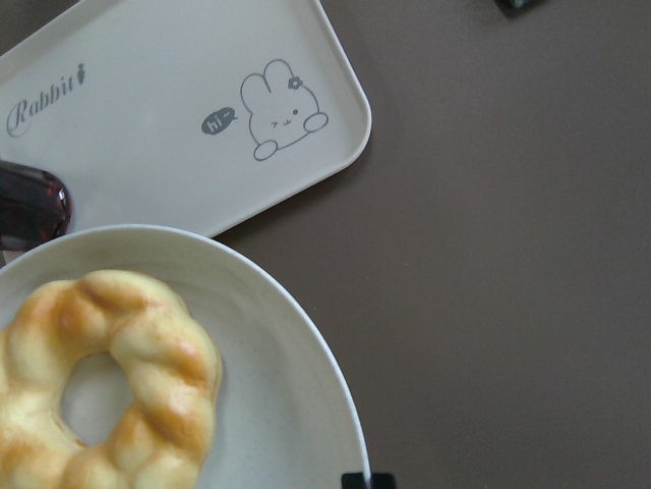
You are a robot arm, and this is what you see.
Q: Can you measure the tray at column 153, row 122 to the donut at column 101, row 377 (inches)?
A: 9.1
Q: Can you measure the spot at column 413, row 53 to the spot at column 129, row 188 (inches)?
A: 9.3
Q: Can you measure the spot at column 624, row 216 to the spot at column 351, row 119 (inches)?
A: 7.3
Q: Can you measure the spot at column 312, row 418 to the spot at column 247, row 279 (inches)?
A: 2.4
Q: Give me the depth of the spot at column 312, row 418. Report lengths in inches.
A: 7.3
Q: How far is the donut at column 101, row 377 from me, looking through this camera (inches)?
A: 7.9
Q: Estimate depth: the tray at column 153, row 122. Report lengths in inches.
A: 14.6
